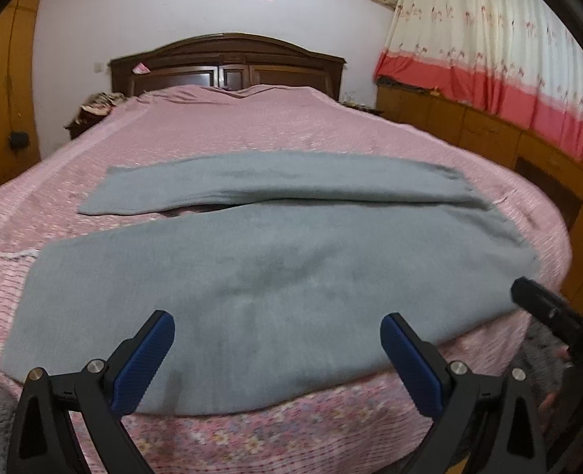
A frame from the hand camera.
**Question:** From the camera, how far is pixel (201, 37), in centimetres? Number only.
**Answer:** 166.5

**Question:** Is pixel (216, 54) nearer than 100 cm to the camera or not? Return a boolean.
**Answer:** false

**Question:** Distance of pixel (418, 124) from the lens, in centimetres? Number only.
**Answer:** 205.0

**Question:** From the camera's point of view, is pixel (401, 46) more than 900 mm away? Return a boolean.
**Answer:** true

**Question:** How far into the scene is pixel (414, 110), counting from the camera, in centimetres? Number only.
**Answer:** 205.5

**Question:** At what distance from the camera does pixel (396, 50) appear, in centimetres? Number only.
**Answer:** 206.4

